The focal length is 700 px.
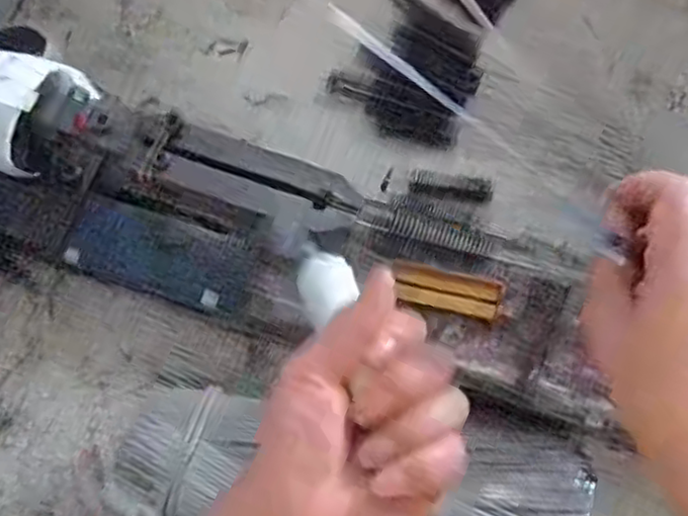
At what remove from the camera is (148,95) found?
21.08 inches

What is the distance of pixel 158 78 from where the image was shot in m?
0.540

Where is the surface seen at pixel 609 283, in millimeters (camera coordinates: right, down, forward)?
(122, 12, 319)

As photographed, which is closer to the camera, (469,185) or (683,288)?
(683,288)

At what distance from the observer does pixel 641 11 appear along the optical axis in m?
0.567

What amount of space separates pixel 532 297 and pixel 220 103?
0.275 metres

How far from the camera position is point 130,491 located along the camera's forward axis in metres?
0.408

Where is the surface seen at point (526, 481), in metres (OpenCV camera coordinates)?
(0.116, 0.142, 0.444)

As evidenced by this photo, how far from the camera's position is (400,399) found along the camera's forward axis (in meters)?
0.290

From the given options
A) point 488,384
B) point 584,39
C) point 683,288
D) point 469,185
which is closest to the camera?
point 683,288

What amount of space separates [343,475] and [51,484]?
24.8cm

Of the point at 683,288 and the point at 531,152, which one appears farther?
the point at 531,152

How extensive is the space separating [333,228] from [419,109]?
0.713ft

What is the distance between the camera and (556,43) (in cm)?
55.2

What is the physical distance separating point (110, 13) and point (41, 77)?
228 millimetres

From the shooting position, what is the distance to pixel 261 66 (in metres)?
0.542

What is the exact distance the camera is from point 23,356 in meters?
0.471

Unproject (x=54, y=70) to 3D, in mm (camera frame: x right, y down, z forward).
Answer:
(-151, -97, 362)

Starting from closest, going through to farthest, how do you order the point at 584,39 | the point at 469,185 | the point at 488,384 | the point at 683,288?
the point at 683,288
the point at 488,384
the point at 469,185
the point at 584,39

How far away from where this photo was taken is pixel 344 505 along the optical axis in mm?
286

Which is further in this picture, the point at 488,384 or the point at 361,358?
the point at 488,384

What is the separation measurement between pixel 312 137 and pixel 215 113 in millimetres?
78

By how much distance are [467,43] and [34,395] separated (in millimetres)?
407
